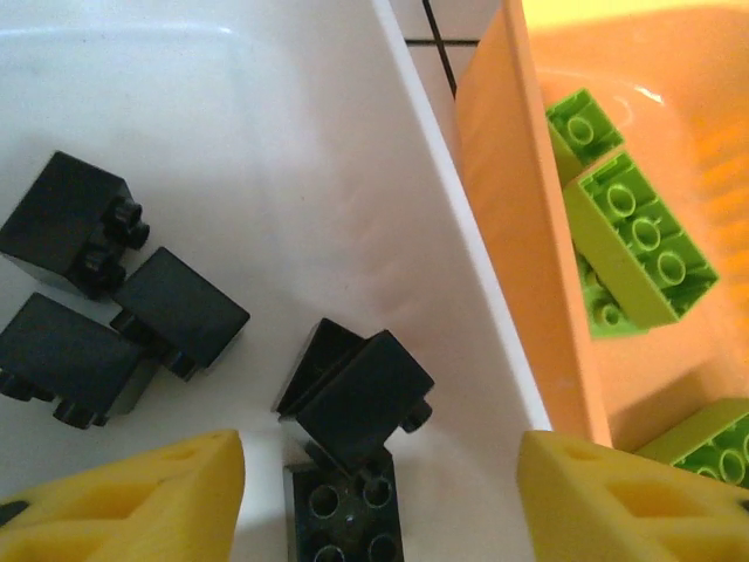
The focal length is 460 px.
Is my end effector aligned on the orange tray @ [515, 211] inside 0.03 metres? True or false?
False
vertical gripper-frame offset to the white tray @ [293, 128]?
A correction of 0.046 metres up.
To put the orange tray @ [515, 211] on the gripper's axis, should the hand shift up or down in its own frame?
Move up.
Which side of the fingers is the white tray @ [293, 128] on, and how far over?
About 0.033 metres to the left.
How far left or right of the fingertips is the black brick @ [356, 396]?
My estimate is 0.005 metres to the left.
